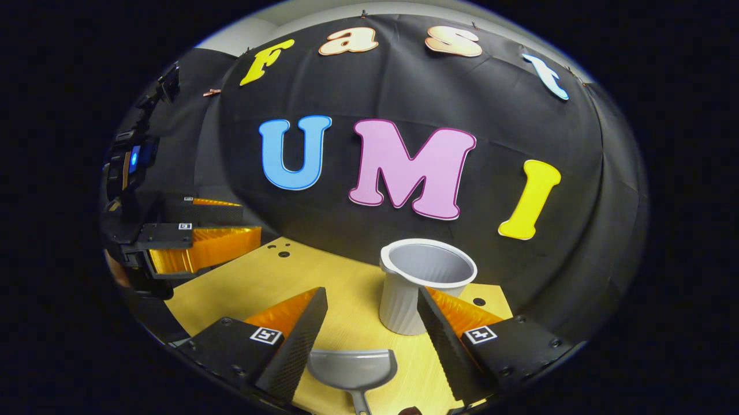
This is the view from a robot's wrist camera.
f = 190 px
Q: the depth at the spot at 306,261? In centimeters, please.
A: Around 70.3 centimeters.
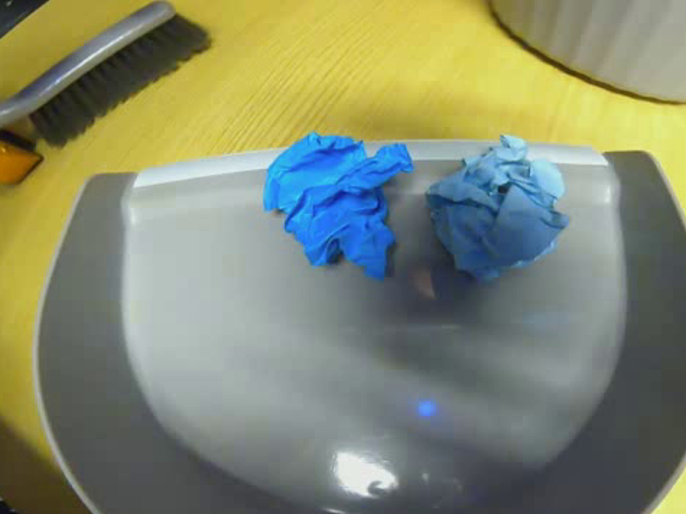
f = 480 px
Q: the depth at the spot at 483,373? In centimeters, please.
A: Around 14.2 centimeters.
